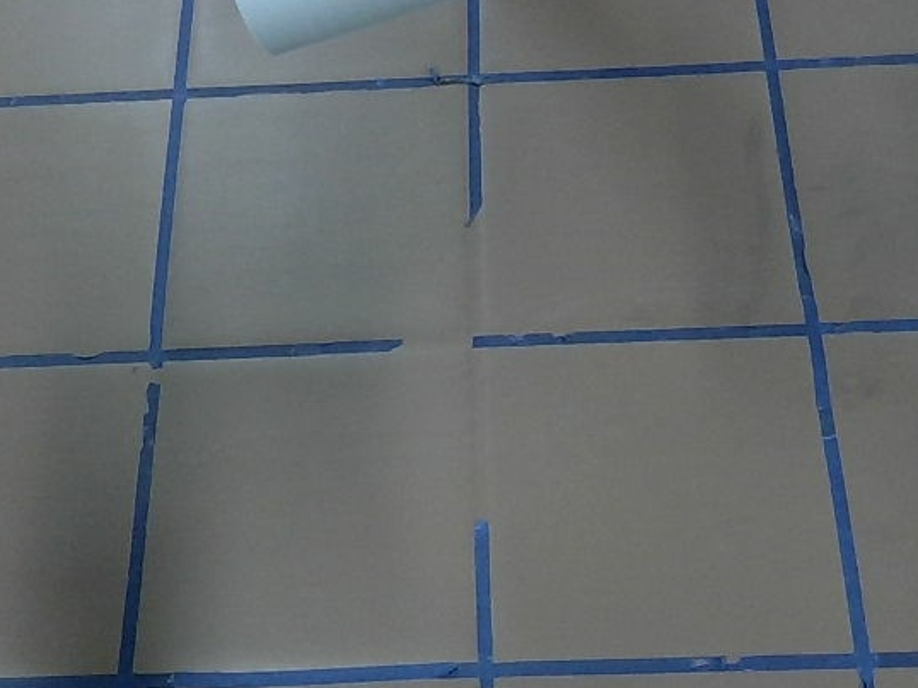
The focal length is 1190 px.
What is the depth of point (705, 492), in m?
0.829
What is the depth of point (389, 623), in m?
0.801
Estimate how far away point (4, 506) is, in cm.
85.4
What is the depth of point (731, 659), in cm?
77.6
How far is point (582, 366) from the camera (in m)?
0.870
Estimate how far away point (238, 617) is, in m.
0.806
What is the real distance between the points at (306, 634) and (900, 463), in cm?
42.6
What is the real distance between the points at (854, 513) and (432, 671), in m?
0.307
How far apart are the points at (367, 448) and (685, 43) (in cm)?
43.1
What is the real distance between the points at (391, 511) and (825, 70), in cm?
50.2
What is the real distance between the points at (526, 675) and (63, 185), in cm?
53.2
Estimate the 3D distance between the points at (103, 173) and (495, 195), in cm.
31.9
